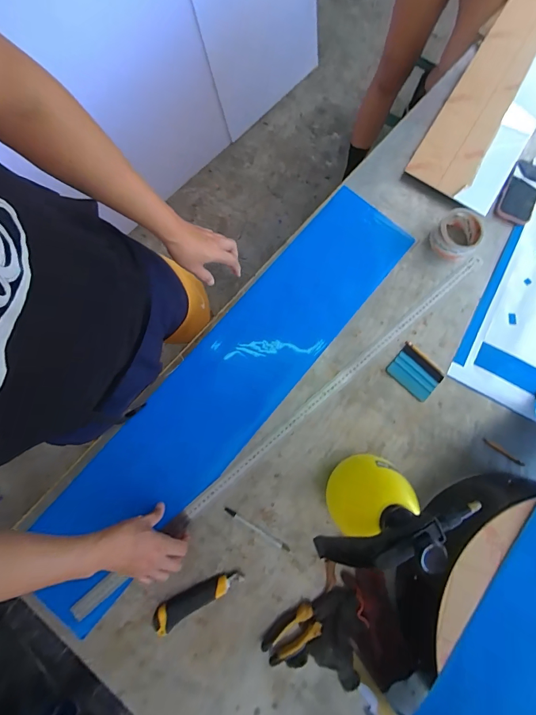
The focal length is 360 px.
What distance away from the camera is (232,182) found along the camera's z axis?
1.539 meters

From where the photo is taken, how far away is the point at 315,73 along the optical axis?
5.177 ft

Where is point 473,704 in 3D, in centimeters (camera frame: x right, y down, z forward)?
(31.7, 53.1, 56.4)

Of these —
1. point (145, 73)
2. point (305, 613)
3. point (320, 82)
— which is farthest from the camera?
point (320, 82)

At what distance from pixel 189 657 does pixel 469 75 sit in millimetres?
1314

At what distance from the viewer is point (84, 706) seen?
781mm

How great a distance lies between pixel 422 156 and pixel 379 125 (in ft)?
2.220

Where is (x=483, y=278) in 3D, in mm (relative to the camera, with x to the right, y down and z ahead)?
(464, -172, 737)

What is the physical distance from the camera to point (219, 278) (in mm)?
1459

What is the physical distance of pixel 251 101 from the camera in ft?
4.884

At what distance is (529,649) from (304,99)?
1984mm

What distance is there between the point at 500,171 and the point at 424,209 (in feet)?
5.967

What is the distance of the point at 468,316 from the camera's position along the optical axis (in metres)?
0.728

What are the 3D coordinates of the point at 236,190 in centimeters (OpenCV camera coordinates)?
(-13.7, -74.1, 153.8)

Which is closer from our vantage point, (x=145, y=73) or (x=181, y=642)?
(x=181, y=642)

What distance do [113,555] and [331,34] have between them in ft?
7.248

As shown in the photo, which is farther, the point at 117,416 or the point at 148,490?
the point at 148,490

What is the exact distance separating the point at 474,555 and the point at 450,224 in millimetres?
621

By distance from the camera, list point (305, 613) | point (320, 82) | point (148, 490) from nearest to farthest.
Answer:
point (305, 613) → point (148, 490) → point (320, 82)

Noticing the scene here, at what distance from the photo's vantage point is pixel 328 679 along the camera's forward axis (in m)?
0.616

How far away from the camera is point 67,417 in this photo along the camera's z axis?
1.575 ft

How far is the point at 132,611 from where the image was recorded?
25.91 inches
